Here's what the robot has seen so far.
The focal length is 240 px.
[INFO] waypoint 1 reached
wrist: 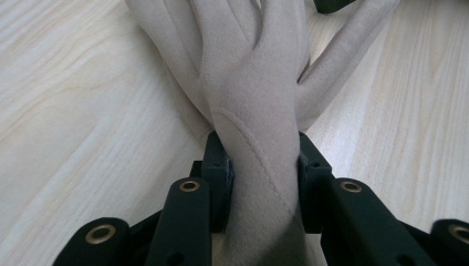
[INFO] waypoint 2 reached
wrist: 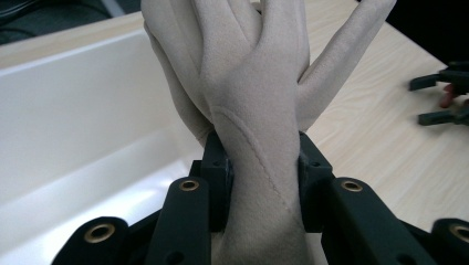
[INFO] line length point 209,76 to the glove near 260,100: 22 mm
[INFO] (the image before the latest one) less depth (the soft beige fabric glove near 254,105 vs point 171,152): The soft beige fabric glove near 254,105
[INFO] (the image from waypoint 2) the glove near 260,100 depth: 86 mm
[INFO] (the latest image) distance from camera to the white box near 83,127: 239 mm
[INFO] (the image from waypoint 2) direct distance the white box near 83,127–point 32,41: 227 mm
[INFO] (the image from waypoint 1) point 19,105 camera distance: 112 mm
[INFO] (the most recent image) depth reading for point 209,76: 91 mm
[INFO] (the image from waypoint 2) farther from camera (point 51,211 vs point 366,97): Point 366,97
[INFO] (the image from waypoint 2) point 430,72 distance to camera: 473 mm
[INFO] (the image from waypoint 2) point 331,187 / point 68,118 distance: 240 mm
